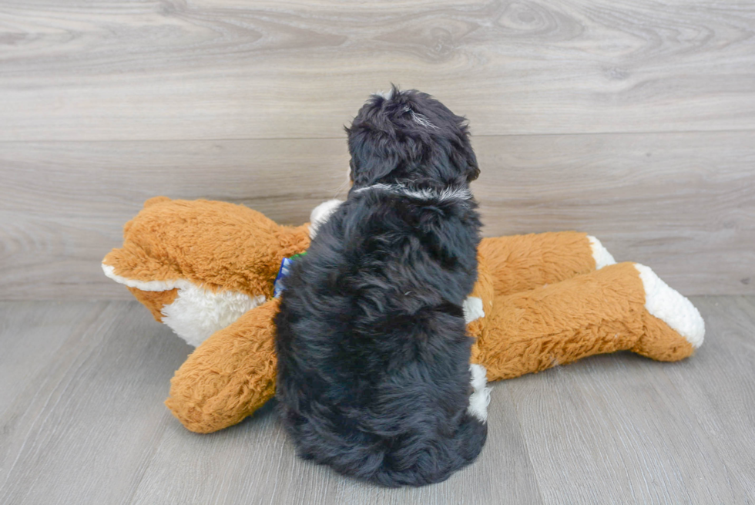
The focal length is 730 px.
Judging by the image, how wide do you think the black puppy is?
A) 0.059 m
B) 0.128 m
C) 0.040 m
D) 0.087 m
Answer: B
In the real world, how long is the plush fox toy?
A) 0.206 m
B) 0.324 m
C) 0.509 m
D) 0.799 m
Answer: C
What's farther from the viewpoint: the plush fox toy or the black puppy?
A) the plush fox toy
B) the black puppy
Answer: A
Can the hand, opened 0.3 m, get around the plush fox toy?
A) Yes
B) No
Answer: A
